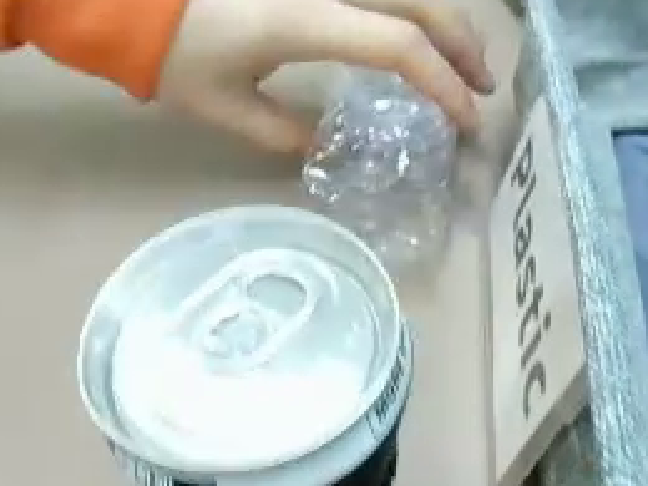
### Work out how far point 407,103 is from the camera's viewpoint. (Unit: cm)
Around 39.4 centimetres.

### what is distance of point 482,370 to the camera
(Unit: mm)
Around 296 millimetres.

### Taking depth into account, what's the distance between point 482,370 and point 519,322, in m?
Around 0.031 metres.

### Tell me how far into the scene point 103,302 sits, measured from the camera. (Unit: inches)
Around 6.0 inches.

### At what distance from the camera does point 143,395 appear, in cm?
Around 14.1 centimetres.

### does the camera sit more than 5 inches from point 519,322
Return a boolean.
True

